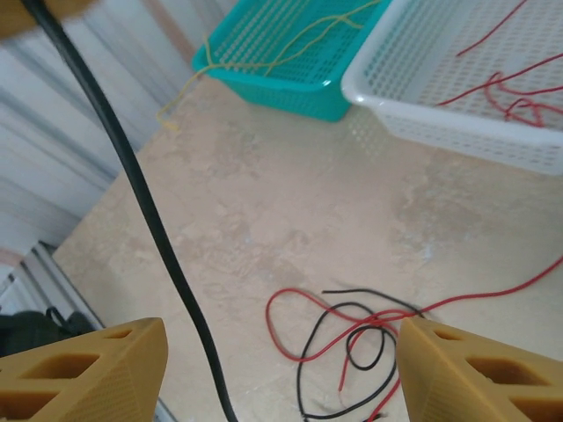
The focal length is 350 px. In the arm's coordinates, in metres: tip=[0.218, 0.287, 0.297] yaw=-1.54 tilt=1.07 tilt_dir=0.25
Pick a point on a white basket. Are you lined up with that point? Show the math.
White basket: at (405, 69)
Where the gripper would land if it went straight down: (399, 398)
Gap right in the image ~ 0.078 m
Gap up in the image ~ 0.369 m
Image right, in the arm's axes = (cos(yaw), sin(yaw)) = (cos(-1.54), sin(-1.54)) = (0.031, -1.000)
Image up, in the arm's axes = (-sin(yaw), cos(yaw)) = (1.000, 0.031)
Move = gap right * image right + gap up * image up = 0.078 * (0.031, -1.000) + 0.369 * (1.000, 0.031) = (0.371, -0.067) m
Target = tip + move = (0.218, 0.287) + (0.371, -0.067) = (0.589, 0.220) m
Length of the move = sqrt(0.371**2 + (-0.067)**2) = 0.377 m
Lined up (within 0.02 m)? 0.377 >= 0.02, so no
